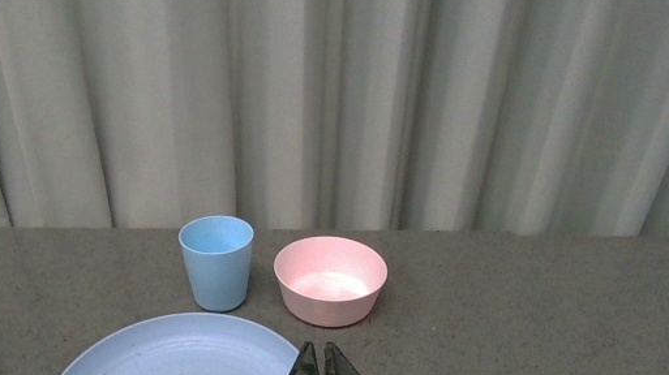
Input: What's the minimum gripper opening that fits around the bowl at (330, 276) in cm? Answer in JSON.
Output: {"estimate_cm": 11.4}
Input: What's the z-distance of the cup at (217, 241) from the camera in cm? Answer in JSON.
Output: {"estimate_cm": 57.8}
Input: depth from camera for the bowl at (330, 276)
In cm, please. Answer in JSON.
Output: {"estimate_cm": 60.2}
